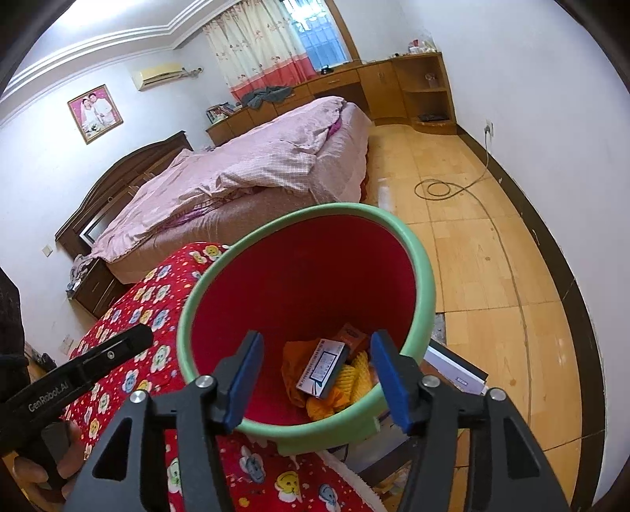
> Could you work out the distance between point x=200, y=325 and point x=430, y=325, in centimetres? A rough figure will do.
22 centimetres.
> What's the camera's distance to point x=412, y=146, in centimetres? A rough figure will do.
172 centimetres.
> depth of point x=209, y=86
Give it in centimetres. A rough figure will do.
262 centimetres.
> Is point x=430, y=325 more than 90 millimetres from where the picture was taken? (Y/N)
Y.
